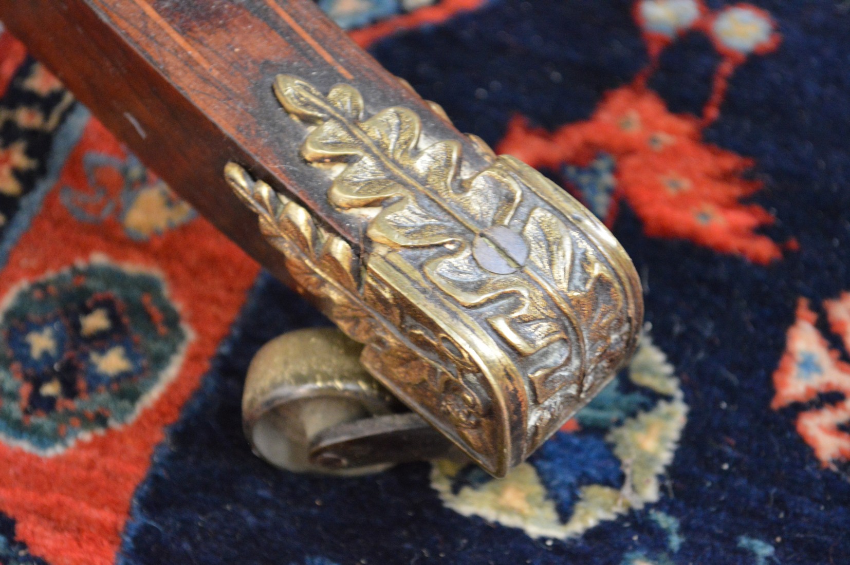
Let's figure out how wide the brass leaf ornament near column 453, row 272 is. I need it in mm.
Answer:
Approximately 50 millimeters.
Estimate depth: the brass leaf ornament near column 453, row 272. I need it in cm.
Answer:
Estimated at 25.8 centimeters.
